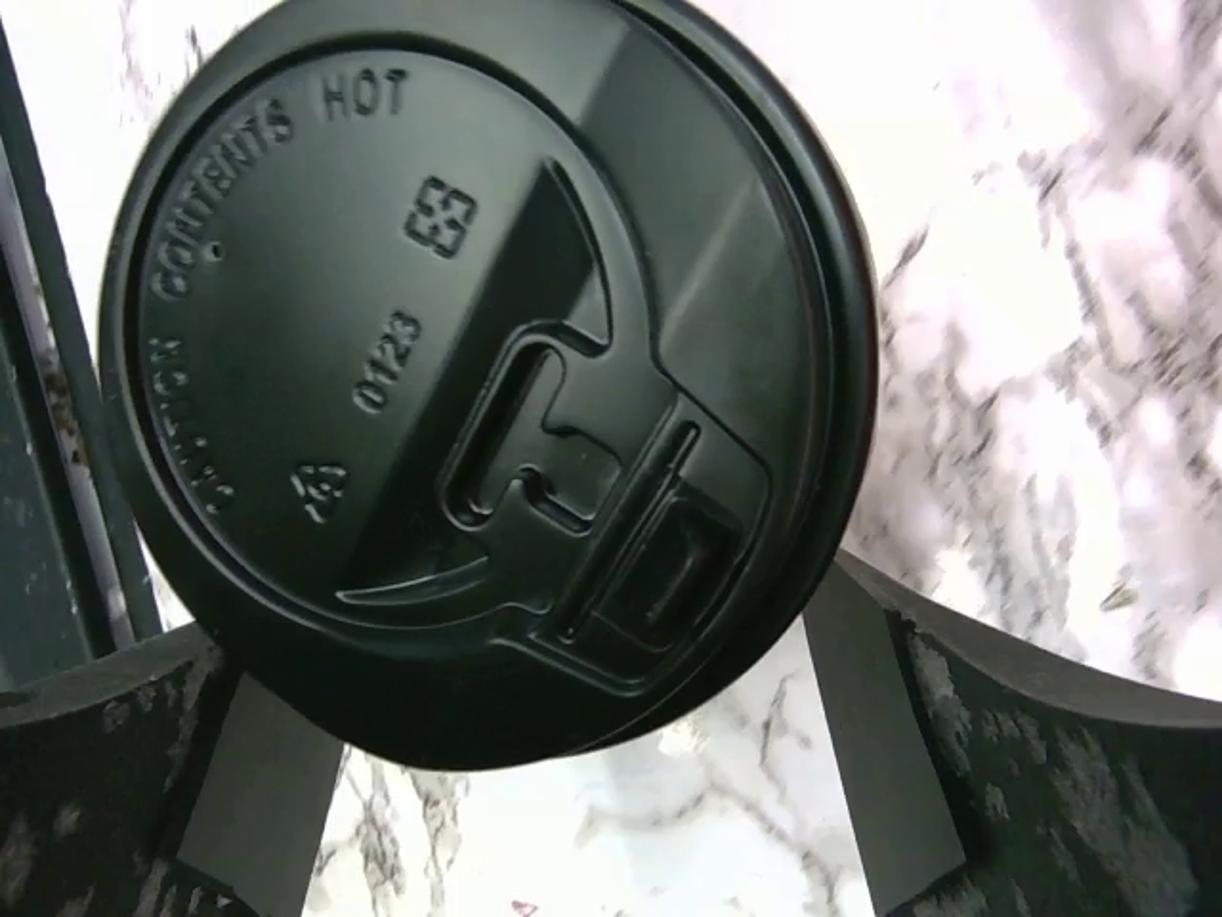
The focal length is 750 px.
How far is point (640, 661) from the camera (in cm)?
7.3
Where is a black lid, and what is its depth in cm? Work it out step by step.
Pixel: (489, 306)
Edge pixels: (104, 383), (873, 383)
Span in pixels = 873 − 104 = 769 px
Actual span ≈ 8.0 cm
Depth = focal length × actual span ÷ span in pixels = 750 × 8.0 ÷ 769 = 7.8 cm
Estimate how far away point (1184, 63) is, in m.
0.150
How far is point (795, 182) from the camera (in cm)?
6.9
